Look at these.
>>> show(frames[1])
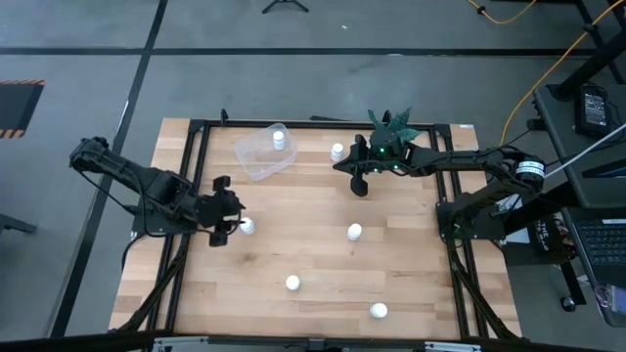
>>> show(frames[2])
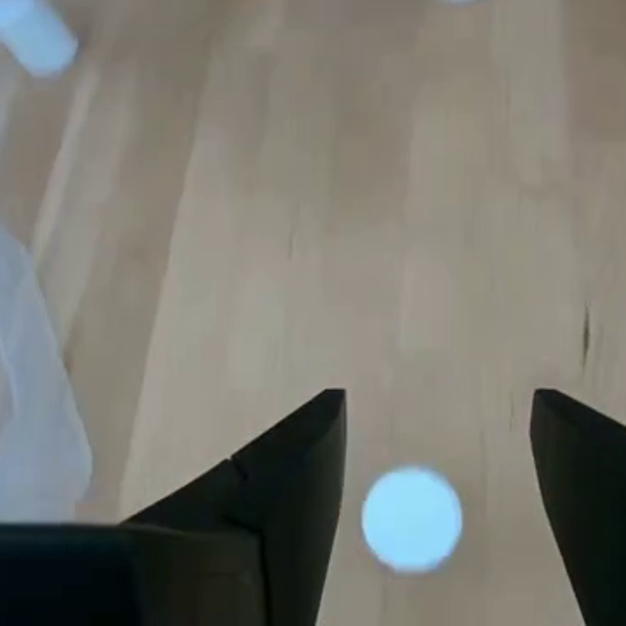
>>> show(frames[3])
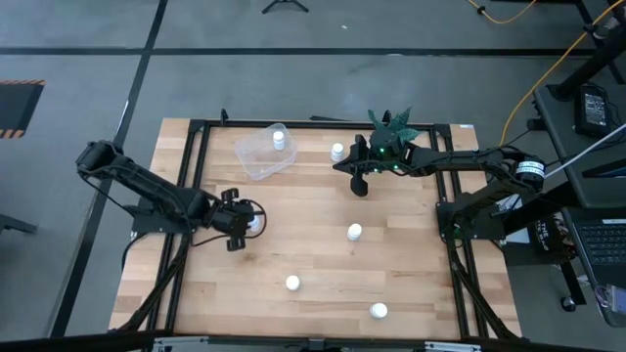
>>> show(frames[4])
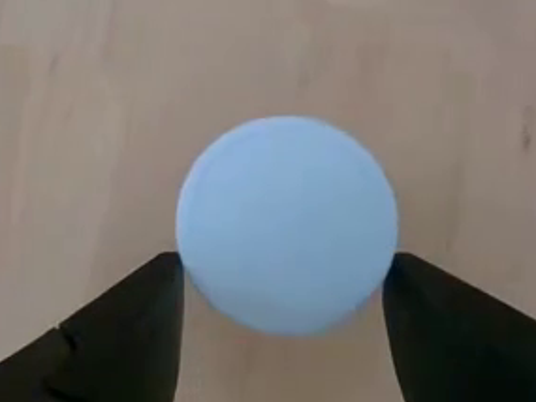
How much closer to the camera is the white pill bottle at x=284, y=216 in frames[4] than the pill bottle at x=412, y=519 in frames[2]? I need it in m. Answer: 0.103 m
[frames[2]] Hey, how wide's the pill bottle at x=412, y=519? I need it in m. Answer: 0.037 m
